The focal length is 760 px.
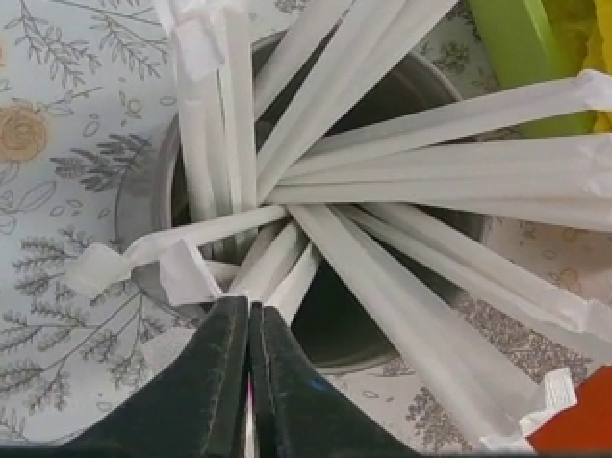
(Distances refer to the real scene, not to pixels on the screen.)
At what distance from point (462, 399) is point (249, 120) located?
99 millimetres

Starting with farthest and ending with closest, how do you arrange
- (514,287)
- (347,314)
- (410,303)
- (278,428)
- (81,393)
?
(81,393) > (347,314) > (410,303) > (514,287) > (278,428)

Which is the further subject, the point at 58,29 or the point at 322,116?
the point at 58,29

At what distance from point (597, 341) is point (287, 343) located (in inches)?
4.10

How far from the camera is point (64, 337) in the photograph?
13.63 inches

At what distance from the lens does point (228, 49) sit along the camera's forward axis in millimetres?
191

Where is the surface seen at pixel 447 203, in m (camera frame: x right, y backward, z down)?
(0.045, -0.243, -0.008)

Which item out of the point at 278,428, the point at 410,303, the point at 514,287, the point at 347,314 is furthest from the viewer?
the point at 347,314

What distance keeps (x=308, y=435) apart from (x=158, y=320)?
0.288 m

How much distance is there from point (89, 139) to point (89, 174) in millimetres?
16

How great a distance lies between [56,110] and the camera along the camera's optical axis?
34.8 centimetres

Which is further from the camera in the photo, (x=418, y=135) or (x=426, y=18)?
(x=418, y=135)

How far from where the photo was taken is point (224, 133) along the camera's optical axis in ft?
0.703

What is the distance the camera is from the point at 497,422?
0.193 meters

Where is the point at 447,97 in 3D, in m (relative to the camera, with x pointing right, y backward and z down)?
(0.045, -0.244, -0.042)

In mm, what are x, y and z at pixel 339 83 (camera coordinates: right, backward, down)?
(10, -231, -44)

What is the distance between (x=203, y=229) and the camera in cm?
21.1

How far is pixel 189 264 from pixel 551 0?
0.247 metres

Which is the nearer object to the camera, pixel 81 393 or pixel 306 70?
pixel 306 70

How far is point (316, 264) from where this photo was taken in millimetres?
270

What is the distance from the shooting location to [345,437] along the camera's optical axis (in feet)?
0.272

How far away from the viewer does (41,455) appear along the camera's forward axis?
33 millimetres

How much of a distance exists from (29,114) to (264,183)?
0.463 ft
